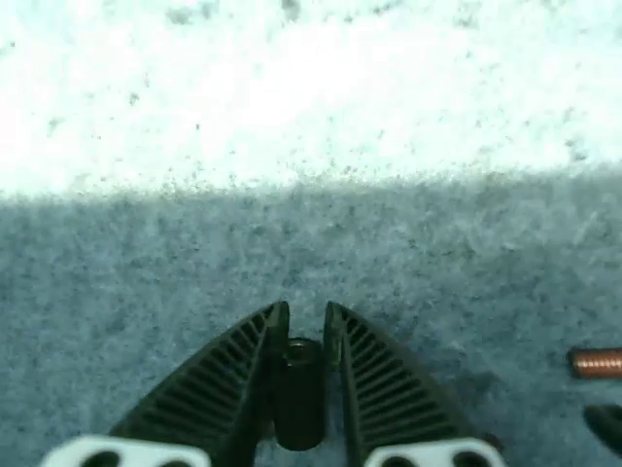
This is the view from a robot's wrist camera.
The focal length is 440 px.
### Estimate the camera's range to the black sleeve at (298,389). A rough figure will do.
The camera is 5 in from the black sleeve at (298,389).

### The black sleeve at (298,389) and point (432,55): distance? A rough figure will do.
I'd say 4 in.

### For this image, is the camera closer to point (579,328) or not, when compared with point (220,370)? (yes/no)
no

